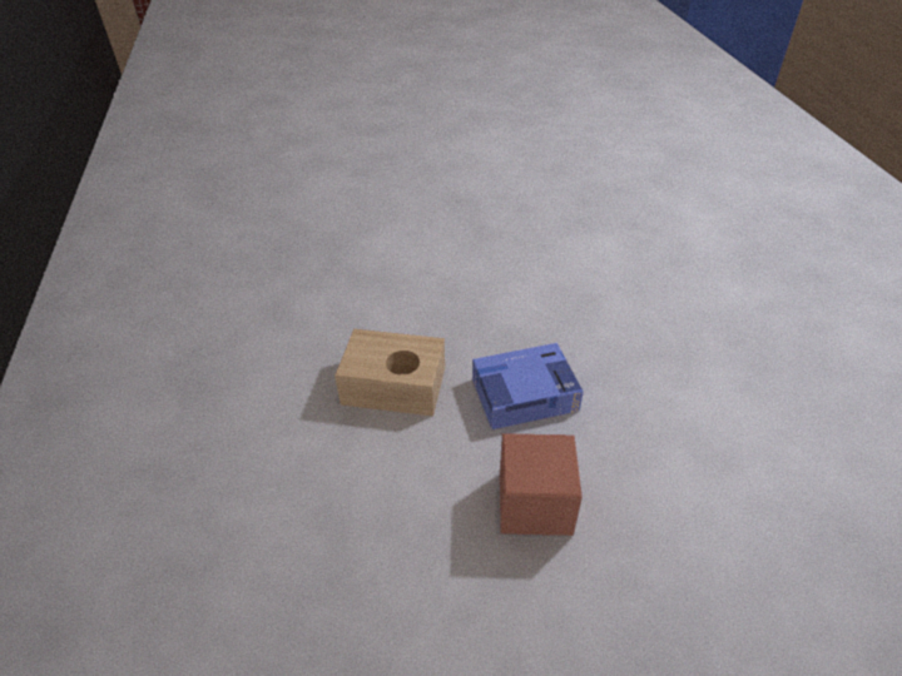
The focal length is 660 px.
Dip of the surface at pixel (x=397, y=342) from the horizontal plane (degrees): 0 deg
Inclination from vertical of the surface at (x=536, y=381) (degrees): 90 deg
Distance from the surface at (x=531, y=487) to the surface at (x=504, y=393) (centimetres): 9.0 cm
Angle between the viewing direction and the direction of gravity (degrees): 46 deg
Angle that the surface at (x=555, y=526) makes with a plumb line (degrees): 0 deg
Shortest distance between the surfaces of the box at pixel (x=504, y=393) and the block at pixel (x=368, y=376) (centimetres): 2.1 cm
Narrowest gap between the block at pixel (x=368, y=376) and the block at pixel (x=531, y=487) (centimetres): 6.4 cm
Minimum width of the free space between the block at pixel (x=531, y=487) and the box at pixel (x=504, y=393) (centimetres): 3.5 cm
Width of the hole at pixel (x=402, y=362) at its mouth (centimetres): 2.3 cm
